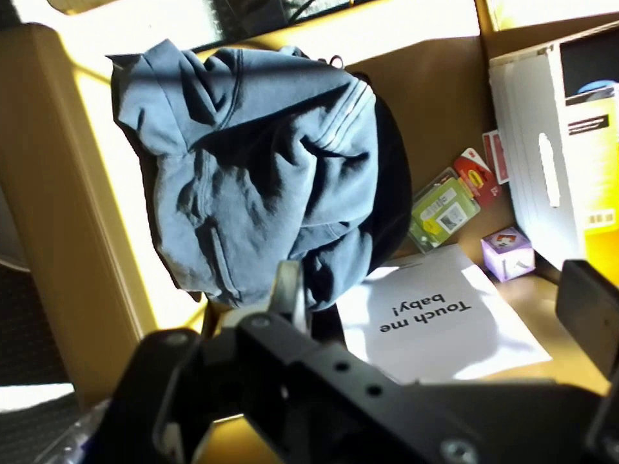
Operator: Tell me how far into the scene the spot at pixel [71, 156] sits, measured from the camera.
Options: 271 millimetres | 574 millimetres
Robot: 574 millimetres
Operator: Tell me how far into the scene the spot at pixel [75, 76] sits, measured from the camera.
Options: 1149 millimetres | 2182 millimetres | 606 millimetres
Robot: 606 millimetres
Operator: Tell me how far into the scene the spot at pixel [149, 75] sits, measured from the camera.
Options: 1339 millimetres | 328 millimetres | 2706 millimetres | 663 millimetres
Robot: 663 millimetres
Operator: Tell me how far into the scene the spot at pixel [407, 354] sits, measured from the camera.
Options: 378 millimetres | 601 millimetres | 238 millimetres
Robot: 601 millimetres
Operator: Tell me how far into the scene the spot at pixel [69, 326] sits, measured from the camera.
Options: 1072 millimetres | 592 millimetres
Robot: 592 millimetres
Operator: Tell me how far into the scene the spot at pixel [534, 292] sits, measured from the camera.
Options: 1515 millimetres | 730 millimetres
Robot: 730 millimetres
